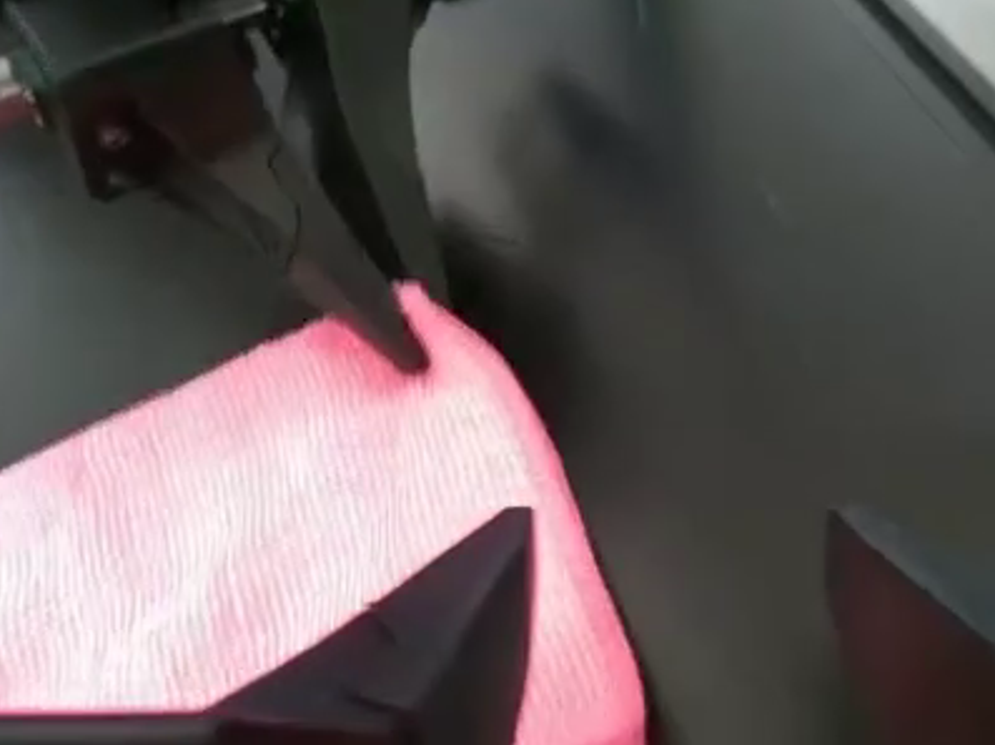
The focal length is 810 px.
- if the hand moves 10cm straight ahead, does it still fall short of the cloth at pixel x=121, y=578
- no
- which direction should the robot hand go, and how much, to face the cloth at pixel x=121, y=578 straight on
Round it.
- left: 11cm; down: 3cm
